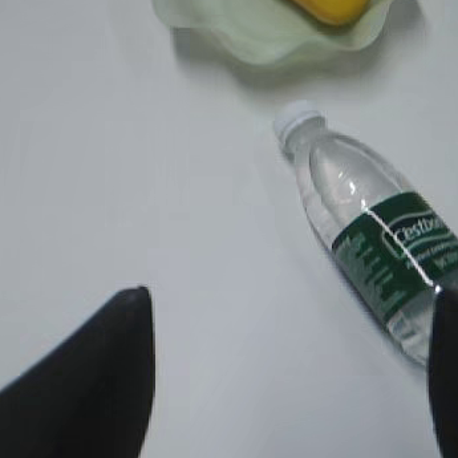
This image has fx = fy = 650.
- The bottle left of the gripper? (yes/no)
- No.
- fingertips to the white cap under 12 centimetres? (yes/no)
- No.
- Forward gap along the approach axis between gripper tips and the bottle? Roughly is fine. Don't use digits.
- Twenty-one centimetres.
